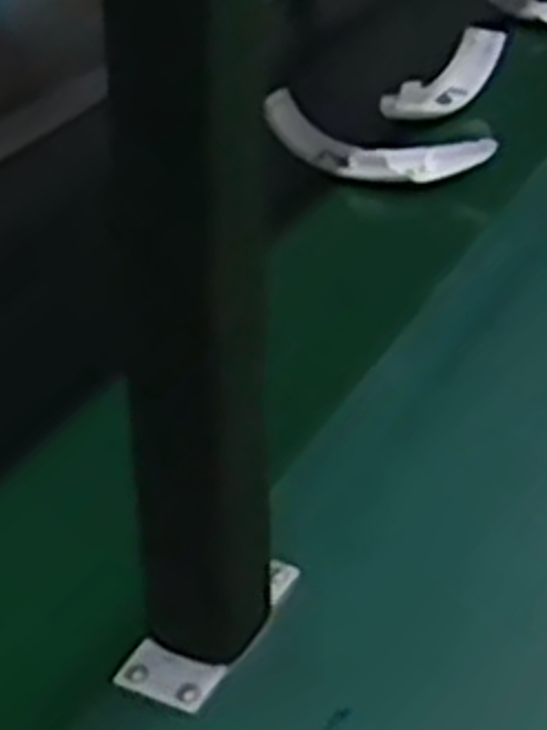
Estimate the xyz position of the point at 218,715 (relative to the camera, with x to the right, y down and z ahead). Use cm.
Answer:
(-2.3, 14.7, 57.4)

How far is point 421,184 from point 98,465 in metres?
0.550

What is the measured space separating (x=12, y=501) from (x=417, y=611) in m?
0.181

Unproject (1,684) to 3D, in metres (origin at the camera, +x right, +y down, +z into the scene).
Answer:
(-0.119, 0.139, 0.593)

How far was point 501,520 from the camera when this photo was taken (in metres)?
0.624

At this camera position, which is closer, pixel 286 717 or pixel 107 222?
pixel 107 222

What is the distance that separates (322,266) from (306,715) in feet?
1.860

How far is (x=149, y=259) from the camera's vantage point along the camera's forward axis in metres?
0.502

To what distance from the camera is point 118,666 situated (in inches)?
23.05

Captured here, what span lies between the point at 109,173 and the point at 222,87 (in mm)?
56

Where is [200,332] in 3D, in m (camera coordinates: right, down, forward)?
(-0.028, -0.012, 0.512)

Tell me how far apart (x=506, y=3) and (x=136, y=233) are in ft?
3.363

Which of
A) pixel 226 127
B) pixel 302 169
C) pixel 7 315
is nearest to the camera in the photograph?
pixel 226 127

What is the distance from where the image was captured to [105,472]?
567mm

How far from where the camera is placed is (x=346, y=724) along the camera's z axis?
1.871 feet

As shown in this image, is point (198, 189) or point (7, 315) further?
point (7, 315)

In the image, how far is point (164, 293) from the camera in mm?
508

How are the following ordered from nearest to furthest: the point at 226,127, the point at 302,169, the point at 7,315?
the point at 226,127 < the point at 7,315 < the point at 302,169

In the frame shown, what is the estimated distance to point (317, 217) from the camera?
3.516 feet

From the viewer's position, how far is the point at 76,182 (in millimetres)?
496

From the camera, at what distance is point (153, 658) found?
0.594 m

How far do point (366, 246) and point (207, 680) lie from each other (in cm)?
56.7

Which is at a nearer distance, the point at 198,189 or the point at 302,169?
the point at 198,189
